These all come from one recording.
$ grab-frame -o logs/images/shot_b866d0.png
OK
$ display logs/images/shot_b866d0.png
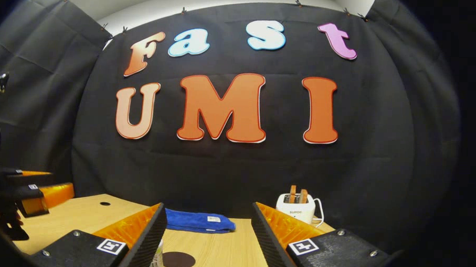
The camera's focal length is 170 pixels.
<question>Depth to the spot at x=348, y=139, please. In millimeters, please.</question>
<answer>527 mm</answer>
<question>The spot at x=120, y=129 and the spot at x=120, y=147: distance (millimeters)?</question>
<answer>104 mm</answer>
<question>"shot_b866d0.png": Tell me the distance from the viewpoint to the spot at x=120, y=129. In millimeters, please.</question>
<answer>668 mm</answer>
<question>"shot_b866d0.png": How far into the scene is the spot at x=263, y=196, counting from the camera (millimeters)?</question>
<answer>567 mm</answer>
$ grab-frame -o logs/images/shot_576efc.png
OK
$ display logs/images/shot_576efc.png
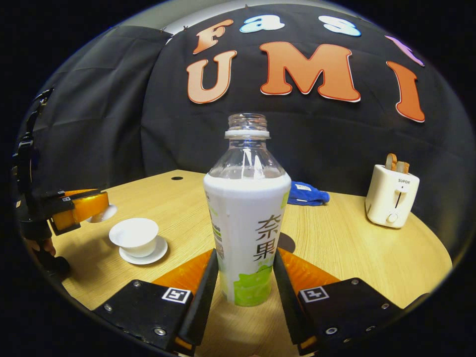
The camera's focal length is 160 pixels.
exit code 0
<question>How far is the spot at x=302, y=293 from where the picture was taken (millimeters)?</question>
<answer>62 mm</answer>
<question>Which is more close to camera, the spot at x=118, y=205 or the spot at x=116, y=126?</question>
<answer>the spot at x=118, y=205</answer>
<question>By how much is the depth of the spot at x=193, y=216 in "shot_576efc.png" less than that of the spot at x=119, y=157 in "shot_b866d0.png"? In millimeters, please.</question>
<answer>297 mm</answer>
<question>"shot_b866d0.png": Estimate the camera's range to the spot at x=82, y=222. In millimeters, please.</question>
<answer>304 mm</answer>
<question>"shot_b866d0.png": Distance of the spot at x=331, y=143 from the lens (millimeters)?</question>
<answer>538 mm</answer>
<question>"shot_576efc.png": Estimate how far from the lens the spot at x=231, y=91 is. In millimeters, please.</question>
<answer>522 mm</answer>
